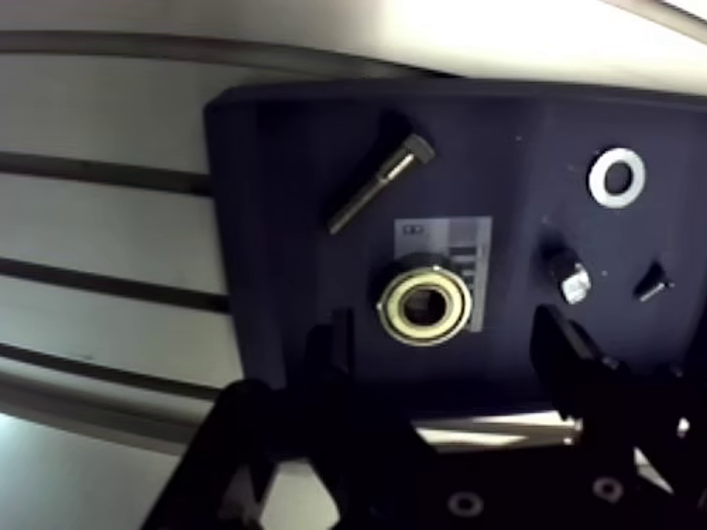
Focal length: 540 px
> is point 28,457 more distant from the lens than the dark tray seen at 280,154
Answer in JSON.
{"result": true}
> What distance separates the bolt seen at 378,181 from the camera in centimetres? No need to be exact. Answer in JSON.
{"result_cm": 17}
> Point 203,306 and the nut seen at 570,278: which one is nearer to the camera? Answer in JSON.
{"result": "nut seen at 570,278"}
